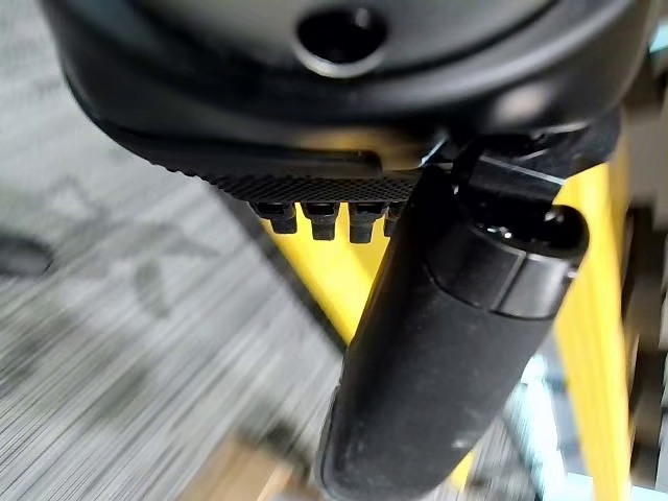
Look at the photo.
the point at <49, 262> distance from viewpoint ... 49.9 centimeters
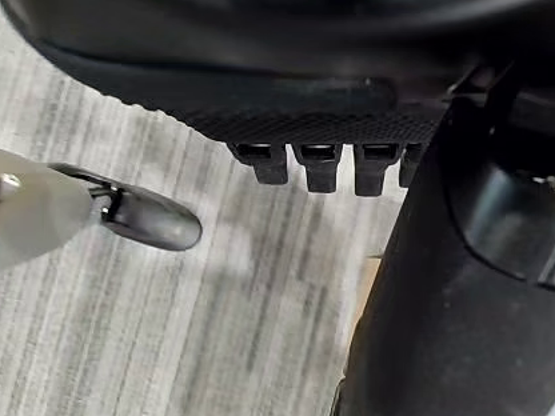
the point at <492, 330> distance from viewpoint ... 6.3 centimeters
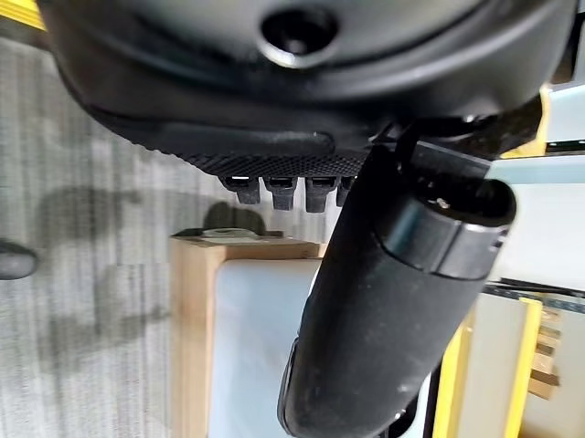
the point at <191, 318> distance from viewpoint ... 60.2 centimeters
